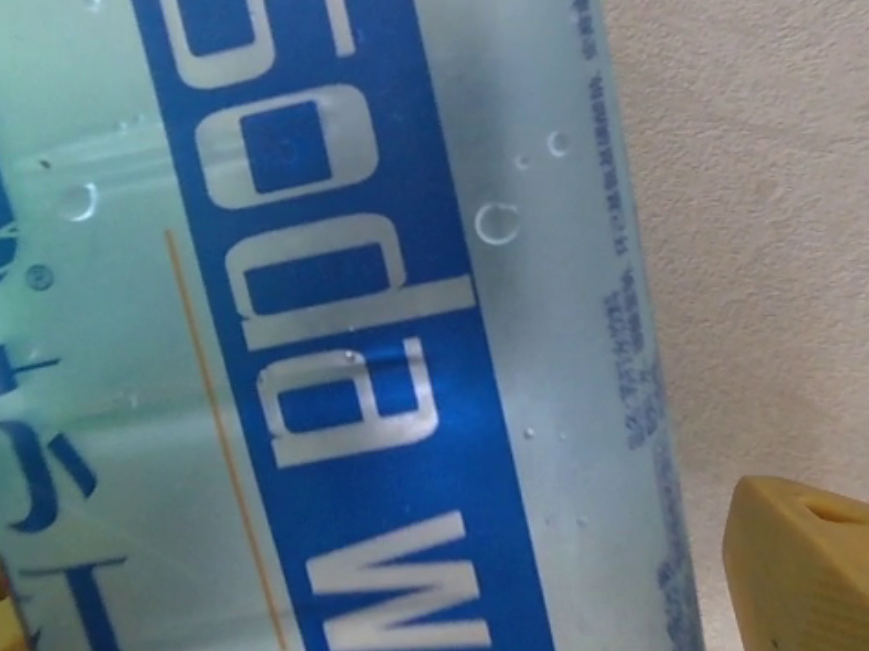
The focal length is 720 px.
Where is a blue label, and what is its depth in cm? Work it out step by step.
Position in the image: (277, 19)
Edges: (222, 347), (473, 287)
Span in the image = √((473 - 222)² + (347 - 287)²) = 258 px
Real span ≈ 1.6 cm
Distance = focal length · real span / span in the image = 720 · 1.6 / 258 = 4.5 cm
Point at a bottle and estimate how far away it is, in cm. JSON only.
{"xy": [257, 205], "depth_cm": 4.3}
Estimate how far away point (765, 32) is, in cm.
8.8
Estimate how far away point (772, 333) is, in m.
0.096
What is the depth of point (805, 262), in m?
0.094
